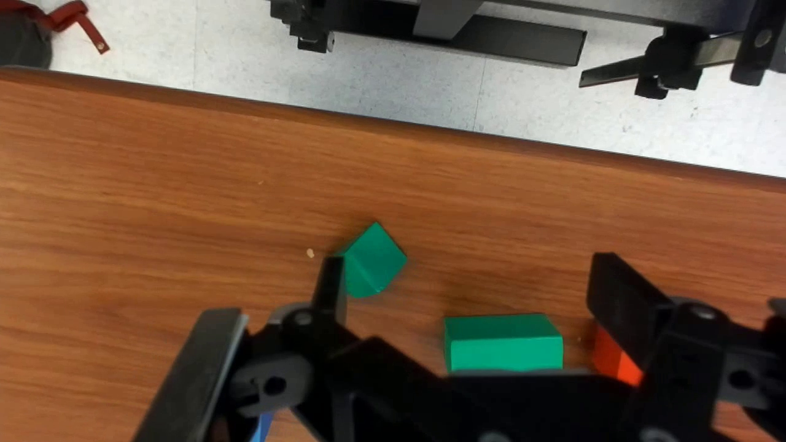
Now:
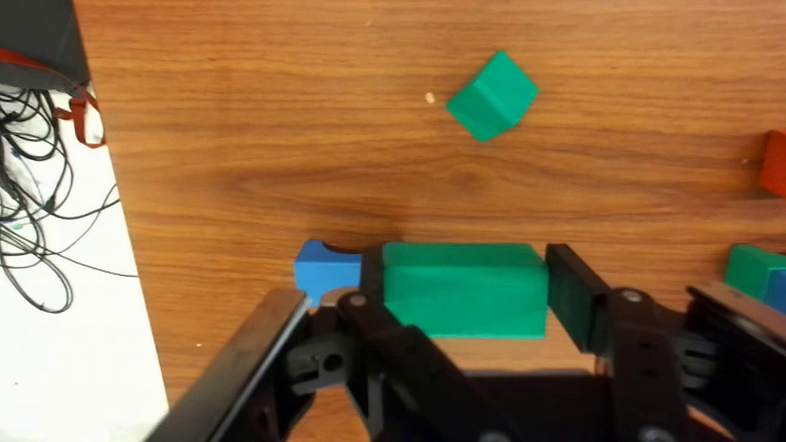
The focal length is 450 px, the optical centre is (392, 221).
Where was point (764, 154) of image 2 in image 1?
[595, 335]
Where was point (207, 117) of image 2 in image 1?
[91, 244]
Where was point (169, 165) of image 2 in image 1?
[44, 284]
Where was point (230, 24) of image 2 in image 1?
[129, 166]
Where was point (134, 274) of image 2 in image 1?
hidden
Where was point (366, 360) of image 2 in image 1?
on the gripper
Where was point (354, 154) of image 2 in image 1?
[234, 294]
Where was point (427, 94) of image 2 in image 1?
[308, 250]
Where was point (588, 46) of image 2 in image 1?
[451, 229]
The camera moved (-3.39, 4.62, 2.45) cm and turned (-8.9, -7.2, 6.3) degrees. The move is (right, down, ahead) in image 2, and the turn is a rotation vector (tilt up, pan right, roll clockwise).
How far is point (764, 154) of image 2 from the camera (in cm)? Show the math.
Match in image 1: (595, 335)
Lens distortion: small
Without the rotation = (595, 335) rotated by (8.9, 7.2, -6.3) degrees = (670, 241)
Shift in x = 670 - 764 = -94 px
Pixels from centre = 670 - 392 = 278 px
Depth = (focal length · move right - pixels from centre · move ahead) / shift = (450 · (-3.39) - 278 · 2.45) / (-94) = (-1525.5 - 681.1) / (-94) = -2206.6 / (-94) = 23.5 cm
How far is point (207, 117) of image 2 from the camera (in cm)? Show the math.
Match in image 1: (91, 244)
Lens distortion: small
Without the rotation = (91, 244) rotated by (8.9, 7.2, -6.3) degrees = (167, 202)
Shift in y = 202 - 117 = 85 px
Pixels from centre = 202 - 221 = -19 px
Depth = (focal length · move down - pixels from centre · move ahead) / shift = (450 · 4.62 - (-19) · 2.45) / 85 = (2079 - (-46.55)) / 85 = 2125.55 / 85 = 25.0 cm
